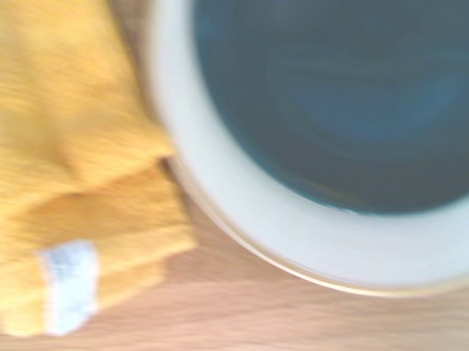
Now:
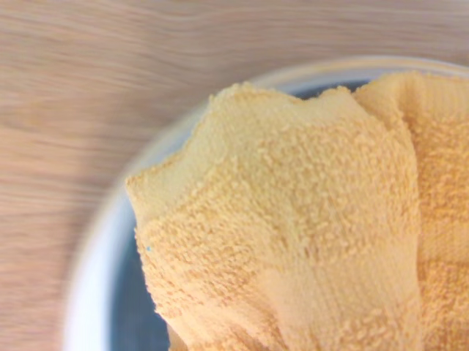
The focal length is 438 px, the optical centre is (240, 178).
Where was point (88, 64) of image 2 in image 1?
out of view
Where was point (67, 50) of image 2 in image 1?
out of view
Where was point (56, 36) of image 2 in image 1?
out of view
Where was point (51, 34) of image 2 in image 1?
out of view
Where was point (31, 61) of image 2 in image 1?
out of view
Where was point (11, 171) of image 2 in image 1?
out of view
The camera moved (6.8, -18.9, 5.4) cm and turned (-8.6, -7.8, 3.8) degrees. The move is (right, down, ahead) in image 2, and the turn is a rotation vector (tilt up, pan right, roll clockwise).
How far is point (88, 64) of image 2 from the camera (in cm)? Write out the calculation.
Same point in image 1: out of view, so can't triangulate
Estimated depth ≈ 19.4 cm
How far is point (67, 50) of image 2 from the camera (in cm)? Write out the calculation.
Same point in image 1: out of view, so can't triangulate
Estimated depth ≈ 19.4 cm
